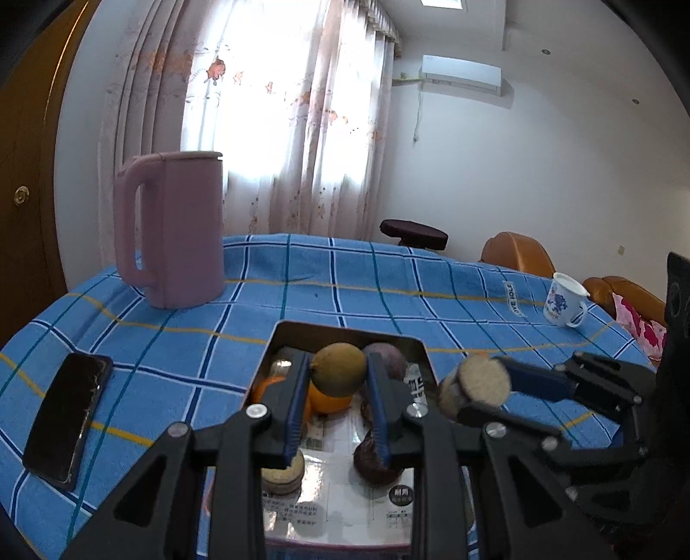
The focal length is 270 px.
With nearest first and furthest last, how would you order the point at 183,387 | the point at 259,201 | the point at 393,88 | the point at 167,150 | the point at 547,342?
the point at 183,387, the point at 547,342, the point at 167,150, the point at 259,201, the point at 393,88

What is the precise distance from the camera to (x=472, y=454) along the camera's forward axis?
61 millimetres

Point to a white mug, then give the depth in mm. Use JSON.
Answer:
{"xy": [563, 300], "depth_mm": 405}

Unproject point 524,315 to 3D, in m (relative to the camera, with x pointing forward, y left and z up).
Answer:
(0.453, -0.395, -0.044)

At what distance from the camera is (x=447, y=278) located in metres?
0.474

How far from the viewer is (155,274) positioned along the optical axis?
11.40 inches

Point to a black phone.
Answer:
[67, 414]

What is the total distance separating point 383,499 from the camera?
0.464 ft

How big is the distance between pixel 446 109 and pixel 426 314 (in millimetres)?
2581

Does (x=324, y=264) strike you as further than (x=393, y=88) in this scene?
No

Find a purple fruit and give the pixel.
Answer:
(386, 360)

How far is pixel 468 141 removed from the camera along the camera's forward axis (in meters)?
1.984

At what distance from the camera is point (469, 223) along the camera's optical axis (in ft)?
7.431

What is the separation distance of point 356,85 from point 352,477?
2264 mm

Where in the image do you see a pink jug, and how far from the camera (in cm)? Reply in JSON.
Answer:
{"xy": [173, 228], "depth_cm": 28.0}

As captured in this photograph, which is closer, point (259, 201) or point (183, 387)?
point (183, 387)

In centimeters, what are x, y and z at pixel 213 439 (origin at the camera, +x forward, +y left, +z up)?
(6.6, 3.8, -4.5)

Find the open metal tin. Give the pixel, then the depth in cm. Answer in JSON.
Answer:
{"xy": [345, 334], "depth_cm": 25.7}

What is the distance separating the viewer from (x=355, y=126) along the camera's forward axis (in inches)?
70.42

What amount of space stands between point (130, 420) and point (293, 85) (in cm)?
151.6

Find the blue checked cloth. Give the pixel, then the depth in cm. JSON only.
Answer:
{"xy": [453, 297], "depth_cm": 46.1}

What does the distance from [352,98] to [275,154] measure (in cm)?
94.5

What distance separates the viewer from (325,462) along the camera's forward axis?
16.7cm
